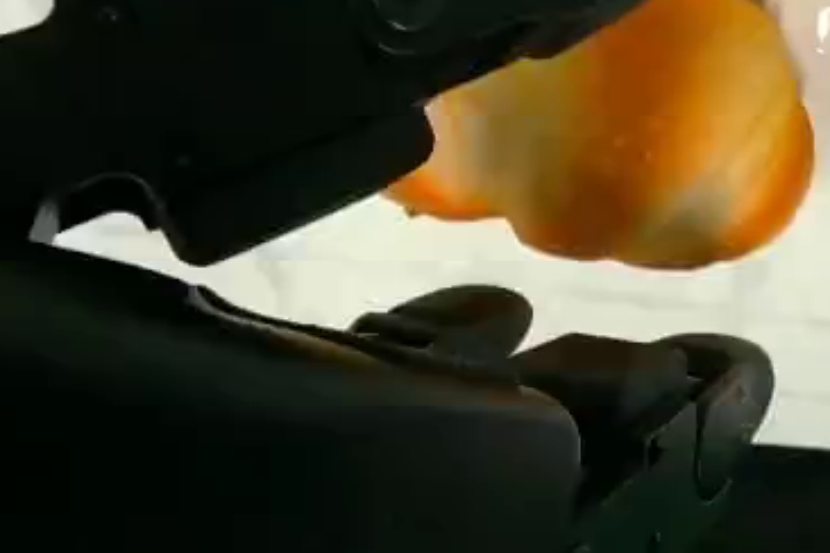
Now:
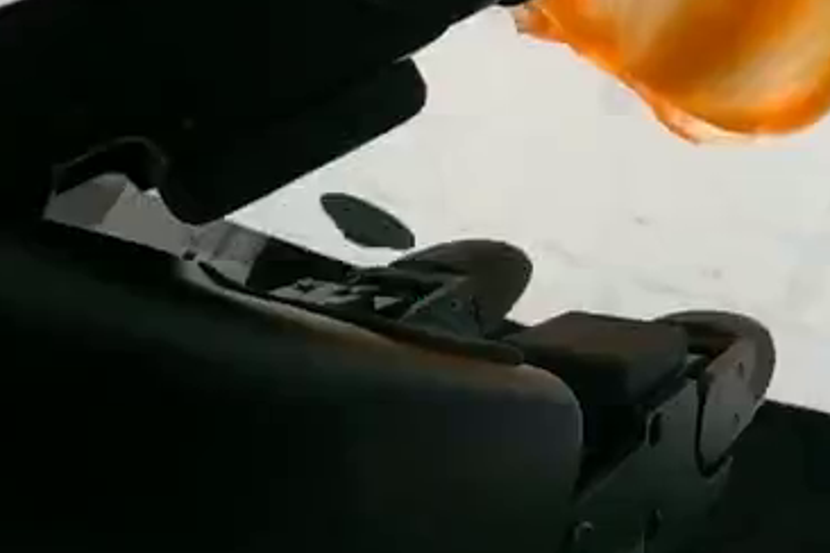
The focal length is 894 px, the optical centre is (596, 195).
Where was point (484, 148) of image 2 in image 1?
[344, 276]
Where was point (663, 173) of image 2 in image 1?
[545, 276]
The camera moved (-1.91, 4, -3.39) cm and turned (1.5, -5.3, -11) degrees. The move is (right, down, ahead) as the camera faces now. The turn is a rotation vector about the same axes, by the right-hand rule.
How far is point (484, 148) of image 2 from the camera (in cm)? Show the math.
Match in image 1: (344, 276)
Lens distortion: small
Without the rotation = (344, 276) rotated by (-1.5, 5.3, 11) degrees = (418, 257)
Shift in y = 257 − 148 = 109 px
Pixels from centre = 257 − 195 = 62 px
Depth = (focal length × move down − pixels from centre × move ahead) ÷ shift = (894 × 4 − 62 × (-3.39)) ÷ 109 = (3576 − (-210.18)) ÷ 109 = 3786.18 ÷ 109 = 34.7 cm
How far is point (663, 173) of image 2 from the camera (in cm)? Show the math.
Match in image 1: (545, 276)
Lens distortion: small
Without the rotation = (545, 276) rotated by (-1.5, 5.3, 11) degrees = (610, 296)
Shift in y = 296 − 173 = 123 px
Pixels from centre = 296 − 195 = 101 px
Depth = (focal length × move down − pixels from centre × move ahead) ÷ shift = (894 × 4 − 101 × (-3.39)) ÷ 123 = (3576 − (-342.39)) ÷ 123 = 3918.39 ÷ 123 = 31.9 cm
